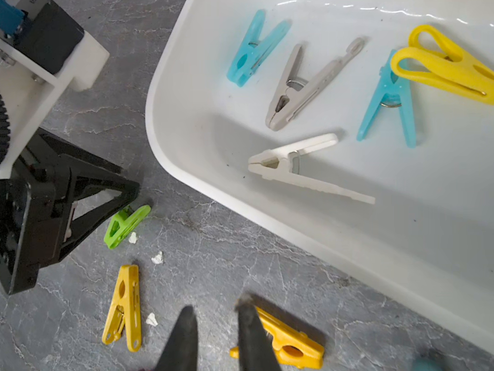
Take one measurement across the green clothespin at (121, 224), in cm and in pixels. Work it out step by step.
True size ≈ 4.1 cm
Opposite edges: (104, 241), (138, 208)
Apparent size = sqrt((138 - 104)^2 + (241 - 208)^2) = 47 px
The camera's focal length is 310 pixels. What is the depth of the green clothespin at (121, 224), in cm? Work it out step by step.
Distance from the camera = focal length * true size / apparent size = 310 * 4.1 / 47 = 27.0 cm
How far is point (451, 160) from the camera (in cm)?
16.9
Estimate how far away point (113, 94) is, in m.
0.31
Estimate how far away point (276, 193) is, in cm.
20.4
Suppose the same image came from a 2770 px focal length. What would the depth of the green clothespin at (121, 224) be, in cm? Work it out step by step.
Distance from the camera = focal length * true size / apparent size = 2770 * 4.1 / 47 = 241.6 cm
